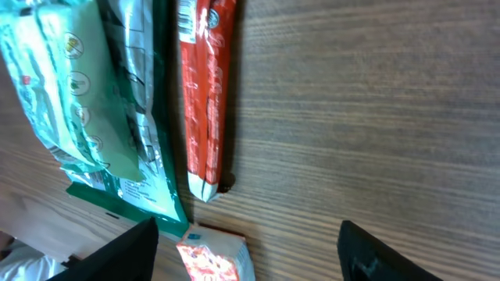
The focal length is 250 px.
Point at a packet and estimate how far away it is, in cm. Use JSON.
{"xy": [212, 249], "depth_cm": 18.4}
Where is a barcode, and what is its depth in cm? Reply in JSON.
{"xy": [188, 38], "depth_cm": 12.7}
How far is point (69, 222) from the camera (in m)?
0.372
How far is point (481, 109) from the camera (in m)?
0.096
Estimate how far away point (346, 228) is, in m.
0.088
